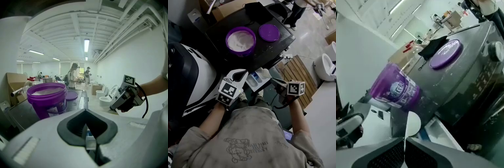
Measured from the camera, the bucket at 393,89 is 28 cm away.
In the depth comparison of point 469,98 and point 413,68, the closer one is point 469,98.
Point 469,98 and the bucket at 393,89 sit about 24 cm from each other.
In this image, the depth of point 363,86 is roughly 138 cm.
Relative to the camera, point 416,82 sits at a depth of 44 cm.
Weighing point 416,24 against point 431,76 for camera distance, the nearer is point 431,76.
